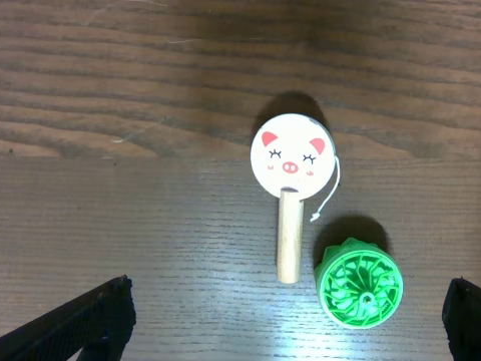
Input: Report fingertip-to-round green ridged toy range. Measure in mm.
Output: 107
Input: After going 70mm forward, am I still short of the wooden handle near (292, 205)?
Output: yep
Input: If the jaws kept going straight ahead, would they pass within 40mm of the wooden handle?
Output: yep
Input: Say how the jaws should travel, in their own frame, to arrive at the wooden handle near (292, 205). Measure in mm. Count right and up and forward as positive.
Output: (5, -24, 95)
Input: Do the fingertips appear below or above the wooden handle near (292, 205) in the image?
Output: below
